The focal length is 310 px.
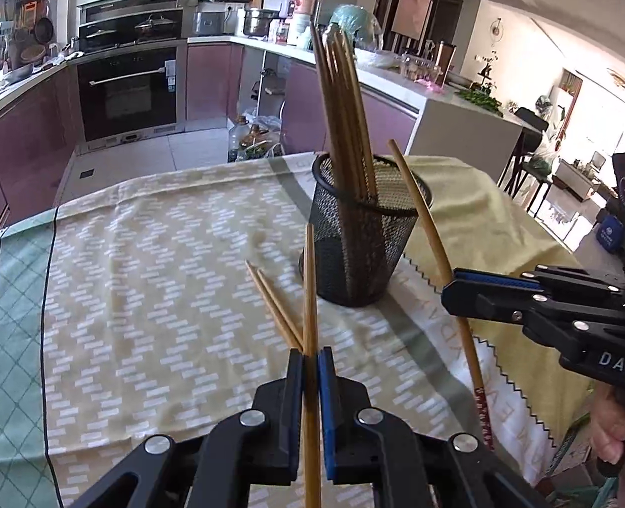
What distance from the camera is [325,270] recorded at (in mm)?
236

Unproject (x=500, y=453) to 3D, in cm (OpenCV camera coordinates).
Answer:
(14.3, 14.5, 16.1)

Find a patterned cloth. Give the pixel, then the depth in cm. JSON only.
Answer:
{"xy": [146, 275], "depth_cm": 23.3}

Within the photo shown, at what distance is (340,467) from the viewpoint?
63 mm

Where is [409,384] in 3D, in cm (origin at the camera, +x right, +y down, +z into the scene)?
(7.1, 9.4, 20.2)

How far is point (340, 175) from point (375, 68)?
38.93 inches

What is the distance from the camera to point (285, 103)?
1.382 m

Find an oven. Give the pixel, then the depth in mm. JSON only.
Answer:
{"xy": [126, 90], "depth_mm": 1721}

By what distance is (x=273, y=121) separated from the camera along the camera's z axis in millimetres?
1626

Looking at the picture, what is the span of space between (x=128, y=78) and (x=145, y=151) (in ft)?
1.978

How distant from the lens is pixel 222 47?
186.5 cm

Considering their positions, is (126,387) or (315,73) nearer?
(126,387)

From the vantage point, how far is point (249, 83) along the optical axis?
70.45 inches

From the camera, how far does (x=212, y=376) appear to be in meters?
0.183

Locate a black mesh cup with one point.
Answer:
(369,240)

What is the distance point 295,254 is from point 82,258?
0.207 metres

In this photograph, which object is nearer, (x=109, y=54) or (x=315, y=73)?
(x=315, y=73)

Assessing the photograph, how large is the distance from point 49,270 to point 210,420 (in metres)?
0.213

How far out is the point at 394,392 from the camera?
0.196m

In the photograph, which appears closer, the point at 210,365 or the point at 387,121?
the point at 210,365
